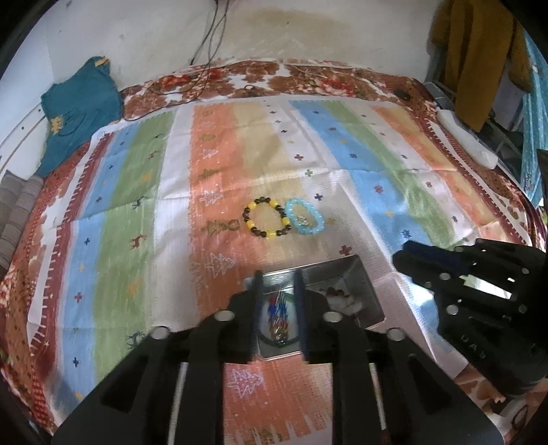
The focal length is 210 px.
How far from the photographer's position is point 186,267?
0.275 metres

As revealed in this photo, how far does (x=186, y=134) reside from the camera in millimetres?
465

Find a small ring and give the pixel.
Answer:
(234,224)

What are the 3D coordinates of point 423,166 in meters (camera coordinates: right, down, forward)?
(0.420, -0.171, 0.484)

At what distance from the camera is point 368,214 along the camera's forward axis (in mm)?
361

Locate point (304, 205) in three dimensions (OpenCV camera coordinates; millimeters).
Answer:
(46, -35, 360)

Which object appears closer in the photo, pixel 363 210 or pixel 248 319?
pixel 248 319

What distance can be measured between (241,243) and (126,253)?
19.7cm

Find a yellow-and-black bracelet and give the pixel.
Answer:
(267,217)

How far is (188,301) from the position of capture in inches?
9.71

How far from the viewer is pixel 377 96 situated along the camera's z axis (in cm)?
73.4

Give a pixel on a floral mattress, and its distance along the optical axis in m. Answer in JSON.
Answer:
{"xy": [308, 75], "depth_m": 0.725}

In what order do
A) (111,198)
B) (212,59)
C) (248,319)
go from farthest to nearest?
(212,59) > (111,198) > (248,319)

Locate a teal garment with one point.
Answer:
(79,110)

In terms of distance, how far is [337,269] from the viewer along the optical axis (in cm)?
25.7

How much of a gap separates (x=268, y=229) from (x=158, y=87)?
0.826 meters

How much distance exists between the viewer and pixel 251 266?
0.960 ft

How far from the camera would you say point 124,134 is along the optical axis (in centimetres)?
48.6

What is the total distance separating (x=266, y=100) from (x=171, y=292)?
0.636 metres

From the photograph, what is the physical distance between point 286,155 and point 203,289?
1.033 ft

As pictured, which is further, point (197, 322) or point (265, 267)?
point (265, 267)

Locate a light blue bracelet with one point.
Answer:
[305,216]

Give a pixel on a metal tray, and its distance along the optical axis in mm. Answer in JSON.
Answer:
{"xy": [356, 274], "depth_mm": 243}
